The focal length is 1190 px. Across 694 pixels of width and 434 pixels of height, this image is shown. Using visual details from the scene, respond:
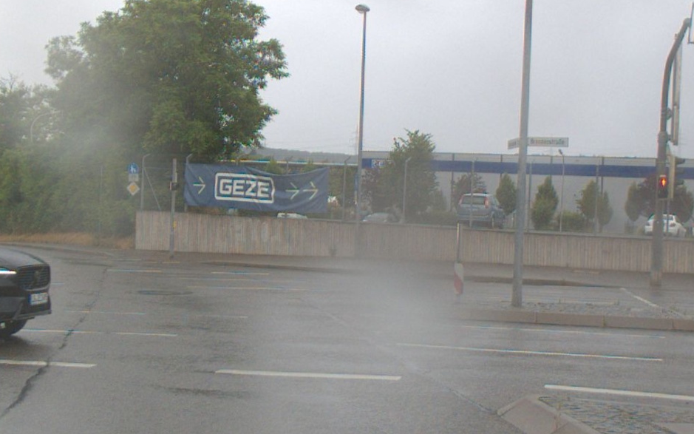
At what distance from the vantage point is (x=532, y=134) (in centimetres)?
1996

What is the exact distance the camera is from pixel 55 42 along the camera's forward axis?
188ft

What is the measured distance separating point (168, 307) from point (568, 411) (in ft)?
38.6

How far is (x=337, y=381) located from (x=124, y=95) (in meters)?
41.3

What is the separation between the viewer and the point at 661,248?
3211cm

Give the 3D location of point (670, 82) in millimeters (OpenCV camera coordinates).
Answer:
(8440, -3362, 31854)

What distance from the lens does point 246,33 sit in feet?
172

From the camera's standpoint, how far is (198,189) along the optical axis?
146 feet

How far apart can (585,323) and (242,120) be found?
3246cm

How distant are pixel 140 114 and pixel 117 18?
447 centimetres

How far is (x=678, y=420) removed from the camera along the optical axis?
8558 millimetres

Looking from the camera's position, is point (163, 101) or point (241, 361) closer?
point (241, 361)

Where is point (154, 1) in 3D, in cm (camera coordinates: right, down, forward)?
(-754, -805, 4642)

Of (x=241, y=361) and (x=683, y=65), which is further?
(x=683, y=65)

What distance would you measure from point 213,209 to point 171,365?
37.4 meters

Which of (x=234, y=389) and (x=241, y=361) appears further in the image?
(x=241, y=361)

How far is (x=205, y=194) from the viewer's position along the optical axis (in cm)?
4444

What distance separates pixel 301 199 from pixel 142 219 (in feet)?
26.6

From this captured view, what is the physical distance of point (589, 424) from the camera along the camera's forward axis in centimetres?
809

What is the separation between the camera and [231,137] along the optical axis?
48.9 meters

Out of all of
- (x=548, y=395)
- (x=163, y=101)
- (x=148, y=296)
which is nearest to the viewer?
(x=548, y=395)

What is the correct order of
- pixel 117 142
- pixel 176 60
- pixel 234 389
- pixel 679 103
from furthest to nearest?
pixel 117 142 → pixel 176 60 → pixel 679 103 → pixel 234 389

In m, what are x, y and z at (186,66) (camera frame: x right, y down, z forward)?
(-6.31, -5.65, 46.65)
